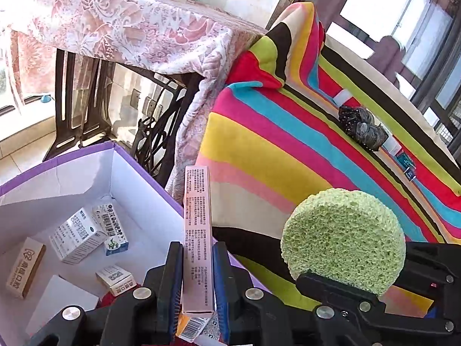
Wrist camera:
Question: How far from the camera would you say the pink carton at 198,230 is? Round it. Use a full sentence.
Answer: The estimated depth of the pink carton at 198,230 from the camera is 12 centimeters.

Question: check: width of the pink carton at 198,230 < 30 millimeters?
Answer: yep

